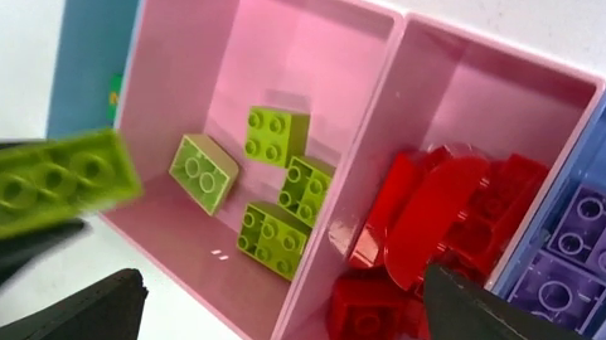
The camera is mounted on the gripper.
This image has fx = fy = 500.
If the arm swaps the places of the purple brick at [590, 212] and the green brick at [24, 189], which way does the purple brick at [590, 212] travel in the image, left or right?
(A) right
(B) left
(B) left
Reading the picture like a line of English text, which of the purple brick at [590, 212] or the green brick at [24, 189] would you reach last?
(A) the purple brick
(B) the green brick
(A) the purple brick
